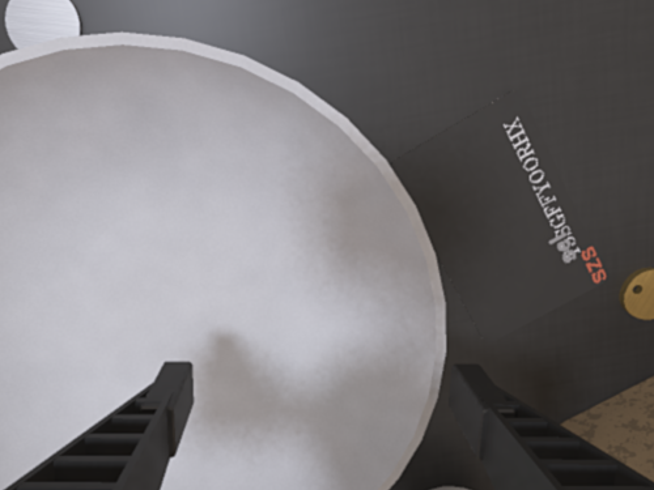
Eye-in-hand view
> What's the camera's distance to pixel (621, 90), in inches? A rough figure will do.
8 inches
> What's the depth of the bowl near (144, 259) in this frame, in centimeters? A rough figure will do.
19 centimeters
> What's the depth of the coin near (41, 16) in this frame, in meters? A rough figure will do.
0.17 meters
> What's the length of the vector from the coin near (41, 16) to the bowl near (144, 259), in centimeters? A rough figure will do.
9 centimeters
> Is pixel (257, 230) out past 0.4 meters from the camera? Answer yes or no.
no
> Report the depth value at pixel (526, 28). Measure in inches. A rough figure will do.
7 inches
